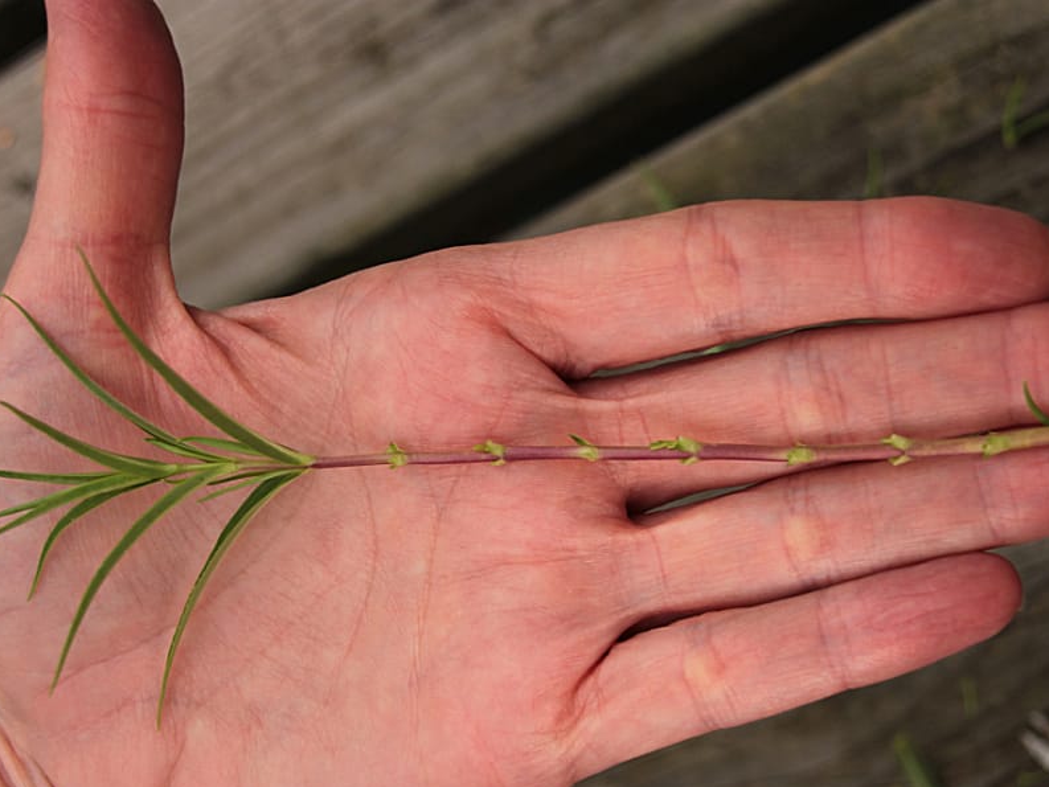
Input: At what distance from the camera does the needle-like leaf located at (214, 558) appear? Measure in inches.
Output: The z-distance from the camera to the needle-like leaf located at (214, 558) is 8.7 in.
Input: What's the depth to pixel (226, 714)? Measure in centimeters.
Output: Along the camera's viewing axis, pixel (226, 714) is 24.9 cm out.
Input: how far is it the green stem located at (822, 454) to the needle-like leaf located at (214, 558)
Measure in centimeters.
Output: As the crow flies, the green stem located at (822, 454) to the needle-like leaf located at (214, 558) is 8.7 cm.
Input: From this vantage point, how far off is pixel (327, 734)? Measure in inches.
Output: The depth of pixel (327, 734) is 9.7 in.
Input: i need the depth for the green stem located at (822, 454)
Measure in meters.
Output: The green stem located at (822, 454) lies at roughly 0.229 m from the camera.
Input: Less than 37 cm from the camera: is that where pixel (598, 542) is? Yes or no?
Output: Yes.
